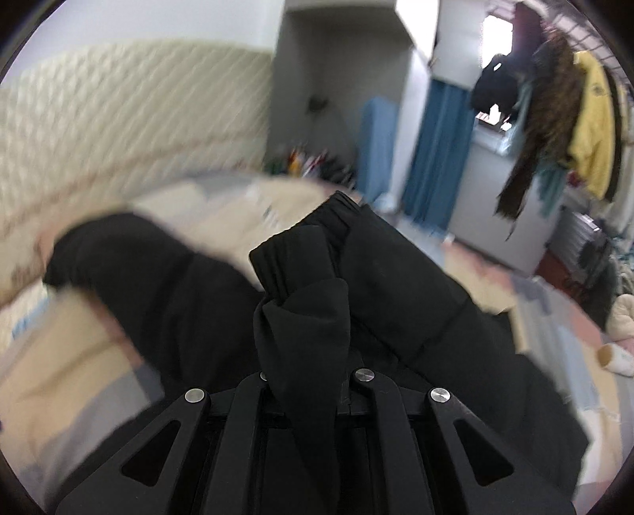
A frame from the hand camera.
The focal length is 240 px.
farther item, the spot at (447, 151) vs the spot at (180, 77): The spot at (447, 151)
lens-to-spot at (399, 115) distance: 89.0 cm
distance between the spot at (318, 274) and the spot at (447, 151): 180.0 cm
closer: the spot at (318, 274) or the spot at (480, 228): The spot at (318, 274)
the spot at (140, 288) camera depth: 20.4 cm
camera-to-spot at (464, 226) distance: 169.6 cm
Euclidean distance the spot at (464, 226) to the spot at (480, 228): 14.0 cm
